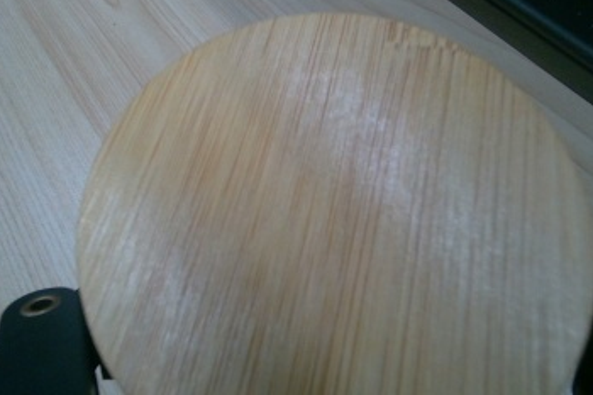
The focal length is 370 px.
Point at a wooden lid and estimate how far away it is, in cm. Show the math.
Position in the image: (338, 217)
Edges: (83, 204), (587, 204)
Size in pixels = 587 - 83 = 504 px
True size ≈ 6.2 cm
Depth = focal length * true size / size in pixels = 370 * 6.2 / 504 = 4.6 cm
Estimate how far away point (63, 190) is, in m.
0.149
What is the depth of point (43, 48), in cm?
18.1
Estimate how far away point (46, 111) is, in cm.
16.6
